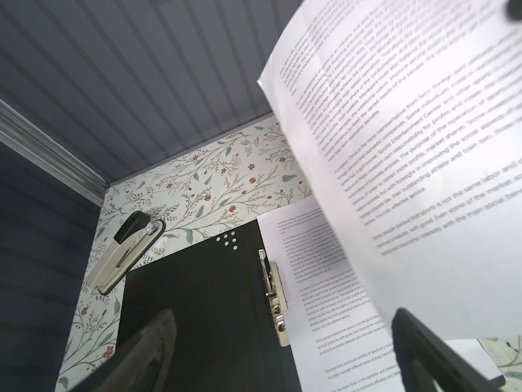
One person says the metal clip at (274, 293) is left of the stapler in the camera view; another says right. Which word did the correct person use: left or right? right
If I rotate the picture 270 degrees clockwise, is the gripper below or above the stapler? above
